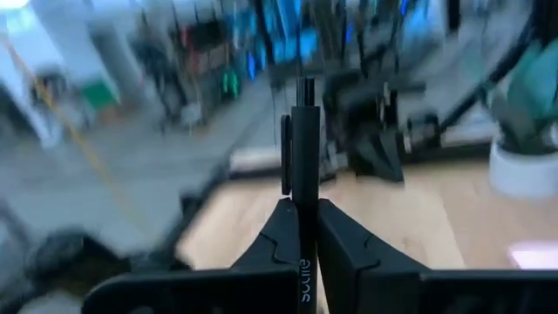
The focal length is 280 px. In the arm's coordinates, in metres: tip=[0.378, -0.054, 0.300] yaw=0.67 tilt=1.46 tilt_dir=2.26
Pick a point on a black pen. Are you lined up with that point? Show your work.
Black pen: at (302, 166)
Where the gripper would land if lowered straight down: (307, 209)
Offset right in the picture ≈ 0.002 m
Offset up in the picture ≈ -0.004 m
Picture right, in the arm's axes = (cos(yaw), sin(yaw)) = (cos(0.67), sin(0.67)) = (0.784, 0.621)
Picture up, in the arm's axes = (-sin(yaw), cos(yaw)) = (-0.621, 0.784)
Move = offset right × picture right + offset up × picture up = 0.002 × (0.784, 0.621) + (-0.004) × (-0.621, 0.784) = (0.004, -0.002) m
Target = tip + move = (0.378, -0.054) + (0.004, -0.002) = (0.382, -0.056) m
Length of the move = √(0.004² + (-0.002)²) = 0.004 m
Lined up (within 0.02 m)? 0.004 < 0.02, so yes
